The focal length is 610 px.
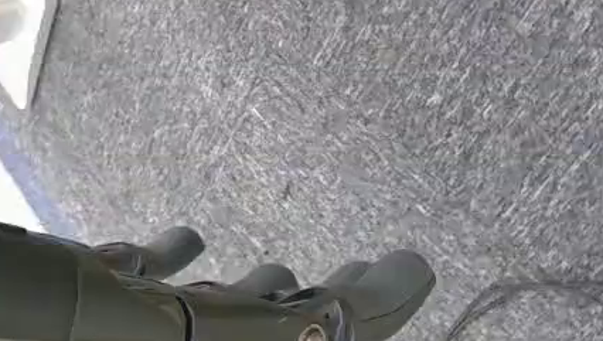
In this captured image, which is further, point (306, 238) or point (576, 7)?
point (306, 238)

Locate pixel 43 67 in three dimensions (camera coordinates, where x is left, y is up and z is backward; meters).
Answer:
(0.484, 0.193, -1.108)

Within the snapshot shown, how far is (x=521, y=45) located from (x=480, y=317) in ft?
0.98

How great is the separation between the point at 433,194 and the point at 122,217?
0.61 metres

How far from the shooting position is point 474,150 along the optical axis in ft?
2.13

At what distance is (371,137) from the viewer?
2.374 ft

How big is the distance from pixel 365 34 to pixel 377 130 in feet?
0.37

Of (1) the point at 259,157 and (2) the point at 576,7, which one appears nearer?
(2) the point at 576,7

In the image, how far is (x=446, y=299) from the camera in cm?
71.8

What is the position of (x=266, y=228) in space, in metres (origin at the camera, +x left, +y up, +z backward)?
(0.050, -0.080, -0.869)

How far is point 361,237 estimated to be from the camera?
30.36 inches

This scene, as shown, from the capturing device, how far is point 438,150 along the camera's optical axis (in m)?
0.68

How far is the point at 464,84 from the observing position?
0.64 meters

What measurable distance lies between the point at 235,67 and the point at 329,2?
176 millimetres

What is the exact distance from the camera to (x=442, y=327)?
731 millimetres

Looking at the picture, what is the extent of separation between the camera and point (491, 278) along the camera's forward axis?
2.215 ft

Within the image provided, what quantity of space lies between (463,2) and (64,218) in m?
0.91

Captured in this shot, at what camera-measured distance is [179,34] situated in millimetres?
871

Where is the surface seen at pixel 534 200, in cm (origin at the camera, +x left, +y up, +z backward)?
(-23.0, -2.8, -62.4)

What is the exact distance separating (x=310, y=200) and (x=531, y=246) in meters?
0.28
